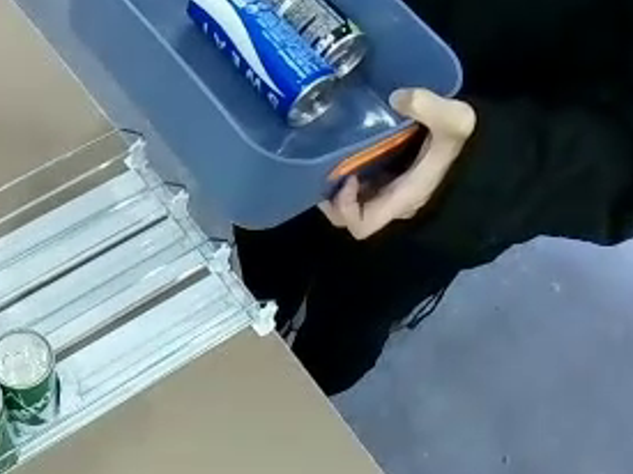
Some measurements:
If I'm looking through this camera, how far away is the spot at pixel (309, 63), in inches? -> 23.6 inches
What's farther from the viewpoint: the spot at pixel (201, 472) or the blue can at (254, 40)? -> the spot at pixel (201, 472)
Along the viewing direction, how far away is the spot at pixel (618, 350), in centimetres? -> 203.7 centimetres
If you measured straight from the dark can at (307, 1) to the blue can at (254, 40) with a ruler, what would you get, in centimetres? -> 6.3 centimetres
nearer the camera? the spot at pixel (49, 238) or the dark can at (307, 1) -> the dark can at (307, 1)
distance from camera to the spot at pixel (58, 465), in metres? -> 0.698 metres
